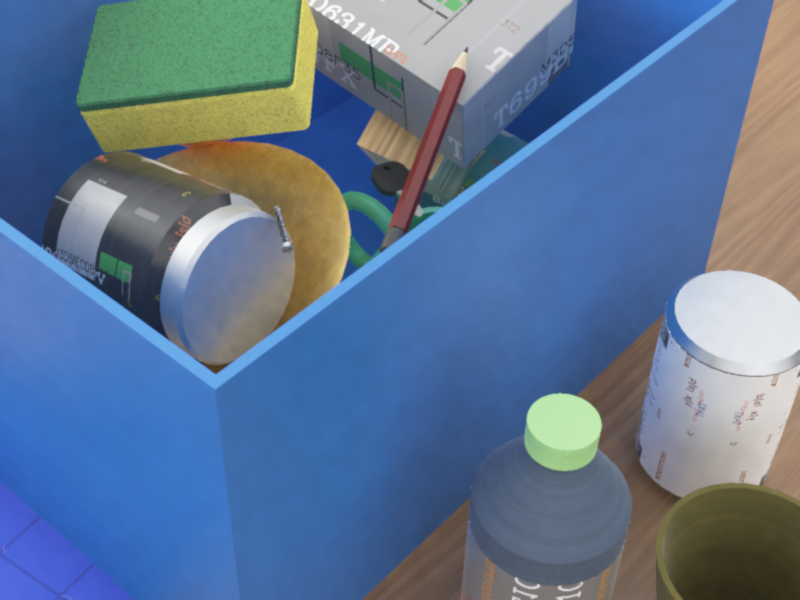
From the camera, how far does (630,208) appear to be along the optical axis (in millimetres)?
667

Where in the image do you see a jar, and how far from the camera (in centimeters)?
(174,253), 57.7 centimeters

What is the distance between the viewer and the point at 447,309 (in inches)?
21.98

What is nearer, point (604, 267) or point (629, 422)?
point (604, 267)

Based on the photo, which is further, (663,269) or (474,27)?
(663,269)

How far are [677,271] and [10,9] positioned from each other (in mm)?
409

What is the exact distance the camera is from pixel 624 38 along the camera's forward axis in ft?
2.483

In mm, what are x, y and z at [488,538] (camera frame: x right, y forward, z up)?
(37, 540, -100)

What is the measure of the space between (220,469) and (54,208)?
0.201 meters

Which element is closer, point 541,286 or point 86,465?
point 86,465

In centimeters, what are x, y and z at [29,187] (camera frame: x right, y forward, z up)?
(-21.5, 74.3, 6.5)

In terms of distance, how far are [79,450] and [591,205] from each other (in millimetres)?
268

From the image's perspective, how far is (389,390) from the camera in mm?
553

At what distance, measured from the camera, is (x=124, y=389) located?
1.653ft

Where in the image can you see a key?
[392,180]

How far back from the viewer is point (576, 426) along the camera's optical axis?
1.693 ft

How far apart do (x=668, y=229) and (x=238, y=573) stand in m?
0.333

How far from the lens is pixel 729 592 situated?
63.9 cm

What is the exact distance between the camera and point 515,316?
61.9 cm
